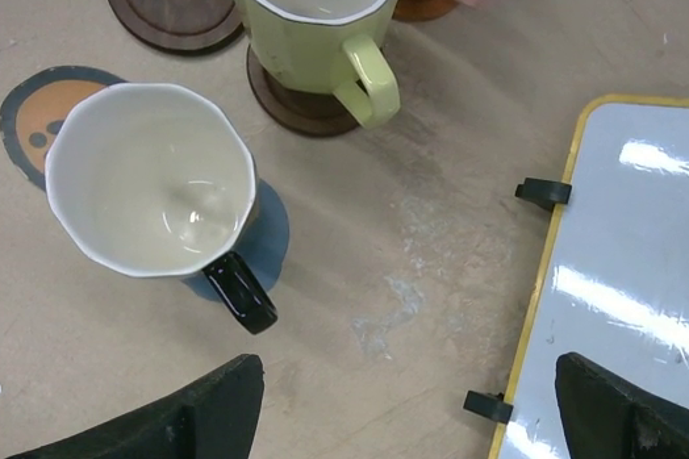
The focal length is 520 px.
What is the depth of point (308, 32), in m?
0.232
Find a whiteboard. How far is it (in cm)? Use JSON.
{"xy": [683, 280], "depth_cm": 31.0}
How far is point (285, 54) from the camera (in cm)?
26.0
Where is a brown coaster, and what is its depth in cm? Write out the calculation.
Pixel: (308, 113)
Edges: (247, 75), (343, 132)
Size in the image = √((343 − 247)² + (132 − 75)²) = 112 px
Real size ≈ 7.1 cm
Distance = focal length × real size ÷ size in the image = 520 × 7.1 ÷ 112 = 33.0 cm
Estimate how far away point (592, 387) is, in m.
0.120
